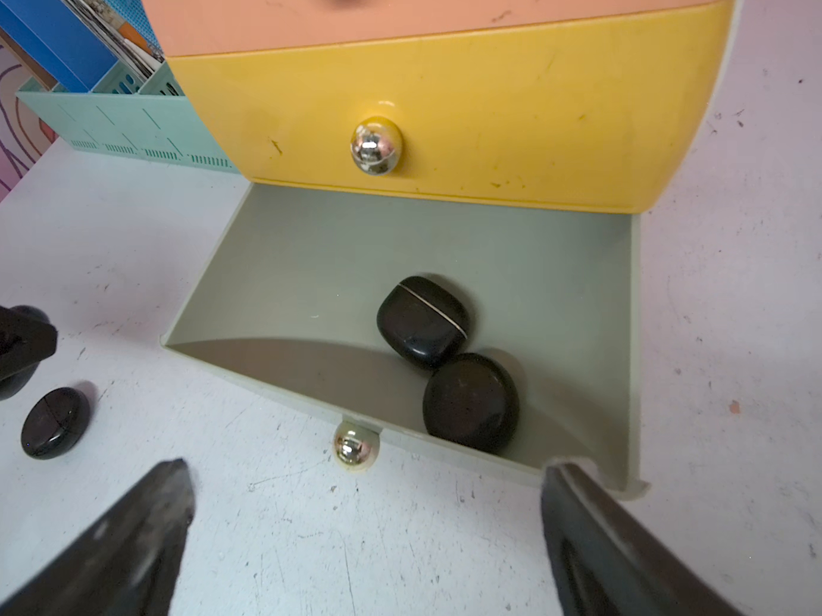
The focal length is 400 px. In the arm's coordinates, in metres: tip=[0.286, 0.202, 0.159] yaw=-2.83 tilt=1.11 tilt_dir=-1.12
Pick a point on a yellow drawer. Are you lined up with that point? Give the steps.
Yellow drawer: pixel (542, 114)
Spot straight below the gripper: (451, 534)
Error right in the picture ≈ 0.063 m
Error up in the picture ≈ 0.112 m
Picture right, in the arm's axes = (cos(yaw), sin(yaw)) = (cos(-2.83), sin(-2.83)) = (-0.952, -0.307)
Picture up, in the arm's axes = (-sin(yaw), cos(yaw)) = (0.307, -0.952)
Move = error right × picture right + error up × picture up = 0.063 × (-0.952, -0.307) + 0.112 × (0.307, -0.952) = (-0.026, -0.126) m
New position = tip + move = (0.286, 0.202) + (-0.026, -0.126) = (0.260, 0.076) m
Length of the move = √((-0.026)² + (-0.126)²) = 0.129 m
Lined up (within 0.02 m)? 0.129 ≥ 0.02, so no
